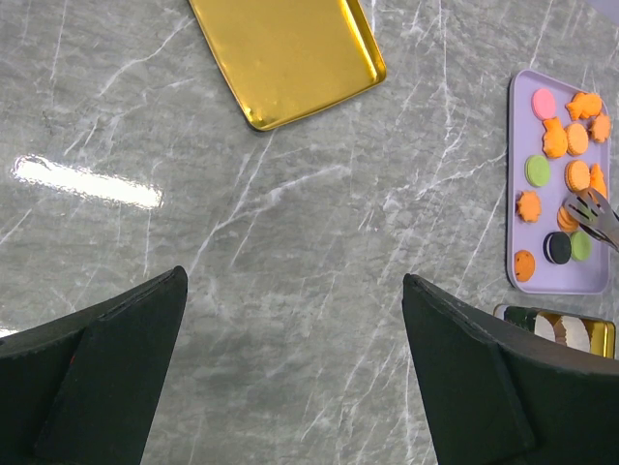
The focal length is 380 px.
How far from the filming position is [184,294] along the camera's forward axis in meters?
0.151

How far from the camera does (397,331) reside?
1.387 ft

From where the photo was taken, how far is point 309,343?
1.239ft

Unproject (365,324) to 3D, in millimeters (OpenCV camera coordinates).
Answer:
(61, 95, 405)

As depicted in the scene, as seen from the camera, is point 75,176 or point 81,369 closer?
point 81,369

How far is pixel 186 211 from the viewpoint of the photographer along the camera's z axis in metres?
0.335

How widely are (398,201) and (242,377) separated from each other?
0.249m

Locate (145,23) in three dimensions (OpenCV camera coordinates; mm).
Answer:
(-142, -184, 327)

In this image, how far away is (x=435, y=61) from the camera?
464 millimetres

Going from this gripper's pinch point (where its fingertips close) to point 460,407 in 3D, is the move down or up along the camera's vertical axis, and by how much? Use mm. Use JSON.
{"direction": "down", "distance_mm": 25}

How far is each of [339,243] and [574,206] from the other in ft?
1.257

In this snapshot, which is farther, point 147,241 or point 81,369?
point 147,241

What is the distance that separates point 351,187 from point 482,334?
0.328 meters

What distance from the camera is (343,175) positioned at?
40.2 centimetres

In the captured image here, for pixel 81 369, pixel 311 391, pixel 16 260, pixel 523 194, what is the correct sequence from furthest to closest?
pixel 523 194, pixel 311 391, pixel 16 260, pixel 81 369

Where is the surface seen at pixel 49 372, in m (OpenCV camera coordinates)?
(-0.050, 0.026, 0.072)

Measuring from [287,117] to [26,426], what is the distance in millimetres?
345

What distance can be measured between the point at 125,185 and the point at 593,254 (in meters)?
0.650

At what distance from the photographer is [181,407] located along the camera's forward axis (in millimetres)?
326

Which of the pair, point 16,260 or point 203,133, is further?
point 203,133

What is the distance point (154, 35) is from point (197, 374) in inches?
11.83

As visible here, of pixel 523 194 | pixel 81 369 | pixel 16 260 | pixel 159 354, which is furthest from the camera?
pixel 523 194

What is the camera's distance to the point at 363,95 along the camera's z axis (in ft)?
1.369

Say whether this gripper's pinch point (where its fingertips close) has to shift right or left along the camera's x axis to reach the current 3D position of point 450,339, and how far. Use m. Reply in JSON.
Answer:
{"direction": "right", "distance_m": 0.044}

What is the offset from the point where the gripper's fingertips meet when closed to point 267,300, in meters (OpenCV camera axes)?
(-0.033, 0.045, 0.213)

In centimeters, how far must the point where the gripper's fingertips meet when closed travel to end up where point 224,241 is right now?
21.1

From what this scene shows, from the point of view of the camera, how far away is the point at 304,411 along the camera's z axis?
1.223 ft
